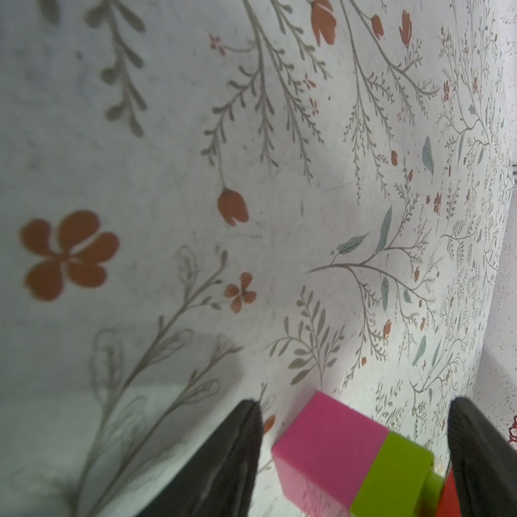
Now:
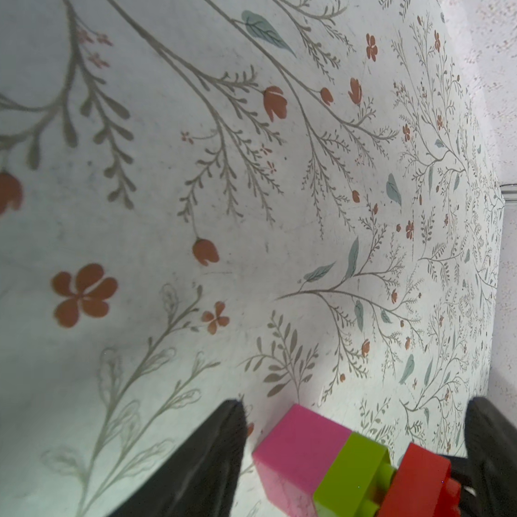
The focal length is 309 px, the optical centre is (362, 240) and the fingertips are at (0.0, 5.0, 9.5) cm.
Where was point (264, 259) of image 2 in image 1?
[298, 223]
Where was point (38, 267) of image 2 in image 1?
out of view
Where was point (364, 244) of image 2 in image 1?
[396, 214]
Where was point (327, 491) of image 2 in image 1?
[364, 502]
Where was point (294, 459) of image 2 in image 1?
[321, 458]
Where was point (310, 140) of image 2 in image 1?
[356, 80]
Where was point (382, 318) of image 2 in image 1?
[404, 298]
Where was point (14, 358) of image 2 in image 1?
out of view
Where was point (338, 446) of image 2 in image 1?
[375, 448]
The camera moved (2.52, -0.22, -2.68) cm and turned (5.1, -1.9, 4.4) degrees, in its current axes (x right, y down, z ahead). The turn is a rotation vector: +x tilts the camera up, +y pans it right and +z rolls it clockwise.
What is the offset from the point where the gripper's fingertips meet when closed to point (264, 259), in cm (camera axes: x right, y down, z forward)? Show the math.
Same point in image 1: (298, 223)
Lens distortion: small
Without the rotation = (298, 223) rotated by (-5.1, 1.9, -4.4) degrees = (309, 255)
Parallax in x = 309 - 264 = 45 px
Pixels from centre = 309 - 362 = -53 px
Depth = (focal length * move right - pixels from centre * move ahead) / parallax = (309 * 2.52 - (-53) * (-2.68)) / 45 = (778.68 - 142.04) / 45 = 636.64 / 45 = 14.1 cm
Right of the camera = (x - centre x) * depth / focal length = (264 - 362) * 14.1 / 309 = -4.5 cm
Down from the camera = (y - centre y) * depth / focal length = (259 - 240) * 14.1 / 309 = 0.9 cm
From the fingertips = (right, down, depth) - fingertips = (-4.5, 0.9, 14.1) - (0.0, 5.0, 9.5) = (-4.5, -4.1, 4.6) cm
Between the fingers? no
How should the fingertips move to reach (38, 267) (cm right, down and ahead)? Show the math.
Same point in image 1: out of view, so can't triangulate
Estimated depth: about 7.9 cm
Right of the camera = (x - centre x) * depth / focal length = (38 - 362) * 7.9 / 309 = -8.3 cm
Down from the camera = (y - centre y) * depth / focal length = (267 - 240) * 7.9 / 309 = 0.7 cm
From the fingertips = (right, down, depth) - fingertips = (-8.3, 0.7, 7.9) - (0.0, 5.0, 9.5) = (-8.3, -4.3, -1.6) cm
Between the fingers? no
